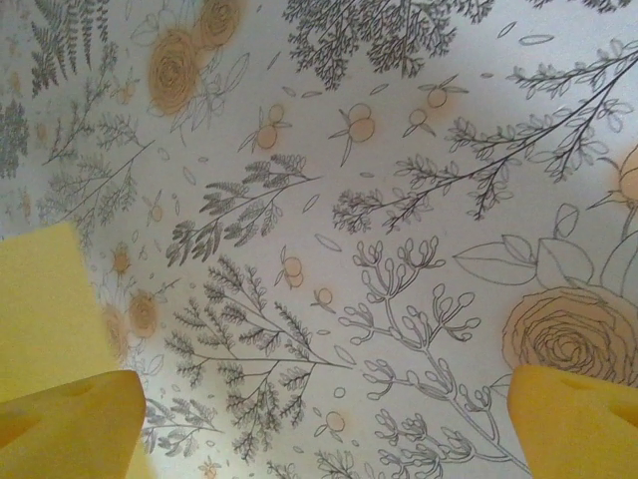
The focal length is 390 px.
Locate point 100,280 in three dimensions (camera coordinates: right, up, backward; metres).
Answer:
(-0.150, -0.028, -0.261)

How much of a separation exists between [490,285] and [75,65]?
0.290 metres

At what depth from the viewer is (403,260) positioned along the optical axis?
5.81 inches

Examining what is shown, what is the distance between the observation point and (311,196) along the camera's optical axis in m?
0.167

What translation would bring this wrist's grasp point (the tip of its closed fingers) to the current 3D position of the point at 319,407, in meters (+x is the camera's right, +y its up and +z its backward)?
(-0.002, -0.039, -0.079)

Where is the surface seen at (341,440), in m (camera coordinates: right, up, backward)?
(0.008, -0.087, -0.168)

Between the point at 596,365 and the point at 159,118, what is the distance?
22.8 centimetres

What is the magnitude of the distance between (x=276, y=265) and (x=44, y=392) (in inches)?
4.29

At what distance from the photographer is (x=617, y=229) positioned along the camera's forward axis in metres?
0.112

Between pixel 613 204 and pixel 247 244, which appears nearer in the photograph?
pixel 613 204

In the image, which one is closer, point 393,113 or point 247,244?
point 393,113

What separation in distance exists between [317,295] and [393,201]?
0.053 m

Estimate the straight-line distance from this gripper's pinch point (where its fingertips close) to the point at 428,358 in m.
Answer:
0.065

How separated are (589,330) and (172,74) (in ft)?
0.722

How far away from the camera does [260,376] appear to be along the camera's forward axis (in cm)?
19.0

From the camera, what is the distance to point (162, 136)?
0.711 ft

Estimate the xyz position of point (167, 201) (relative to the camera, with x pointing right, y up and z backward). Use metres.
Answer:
(-0.086, 0.021, -0.218)

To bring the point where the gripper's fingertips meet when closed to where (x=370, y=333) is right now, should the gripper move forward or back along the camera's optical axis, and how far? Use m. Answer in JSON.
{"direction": "forward", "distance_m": 0.064}

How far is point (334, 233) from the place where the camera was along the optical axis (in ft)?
0.534

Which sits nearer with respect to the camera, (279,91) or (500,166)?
(500,166)

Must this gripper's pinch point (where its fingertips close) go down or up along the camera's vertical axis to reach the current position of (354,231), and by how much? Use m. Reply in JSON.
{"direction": "up", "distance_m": 0.039}

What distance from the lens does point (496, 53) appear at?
4.95 inches

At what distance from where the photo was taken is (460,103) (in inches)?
5.24

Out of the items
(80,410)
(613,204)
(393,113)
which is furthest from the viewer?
(393,113)

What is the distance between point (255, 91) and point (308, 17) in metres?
0.039

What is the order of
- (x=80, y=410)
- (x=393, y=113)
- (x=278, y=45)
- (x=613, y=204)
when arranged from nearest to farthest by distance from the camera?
(x=80, y=410), (x=613, y=204), (x=393, y=113), (x=278, y=45)

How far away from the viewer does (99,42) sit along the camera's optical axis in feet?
0.798
